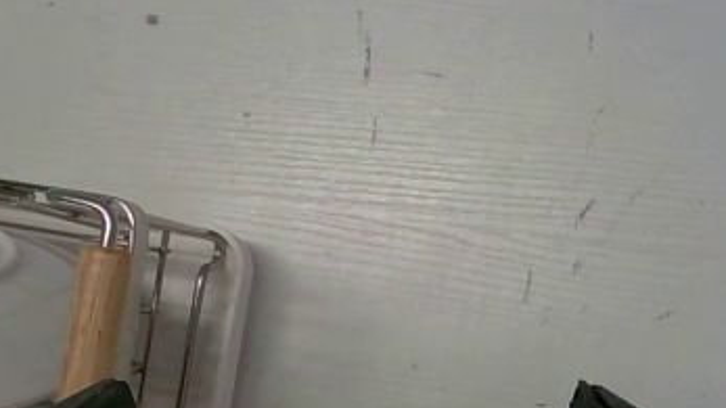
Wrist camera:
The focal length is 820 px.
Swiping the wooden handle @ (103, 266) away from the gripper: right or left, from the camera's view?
left
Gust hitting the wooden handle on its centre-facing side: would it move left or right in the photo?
left
